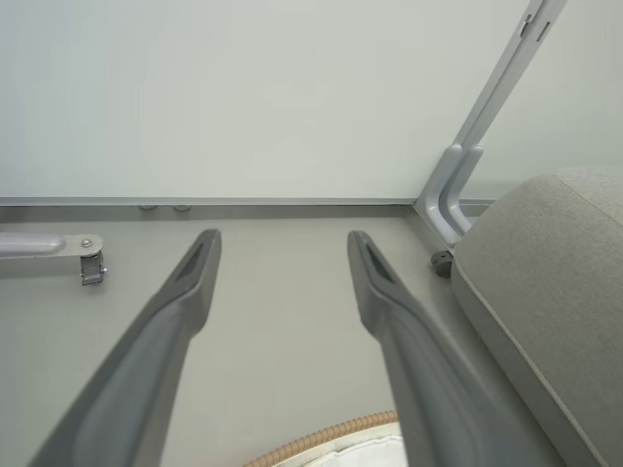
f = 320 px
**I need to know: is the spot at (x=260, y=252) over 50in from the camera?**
no

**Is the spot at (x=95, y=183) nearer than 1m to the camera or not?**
yes

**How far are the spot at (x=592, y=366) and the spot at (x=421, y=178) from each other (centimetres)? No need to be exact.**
Best guess: 53cm.

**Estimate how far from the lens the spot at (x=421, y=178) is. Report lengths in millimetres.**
About 844mm from the camera.

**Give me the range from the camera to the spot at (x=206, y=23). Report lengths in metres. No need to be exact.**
Roughly 0.48m from the viewpoint.

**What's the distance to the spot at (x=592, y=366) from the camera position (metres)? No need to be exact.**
It's about 0.43m away.

